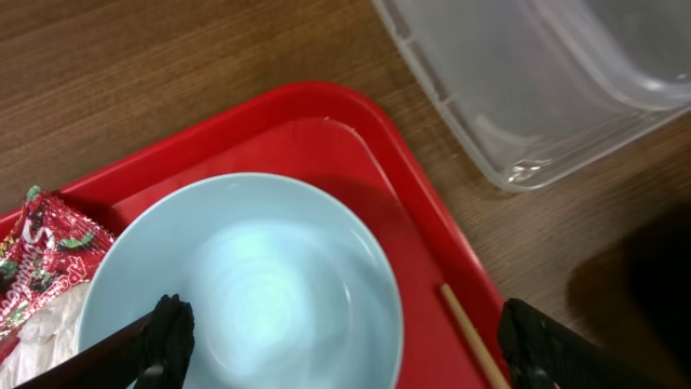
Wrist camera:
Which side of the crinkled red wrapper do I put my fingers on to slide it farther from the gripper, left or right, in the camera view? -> right
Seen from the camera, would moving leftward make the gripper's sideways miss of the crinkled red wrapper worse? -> no
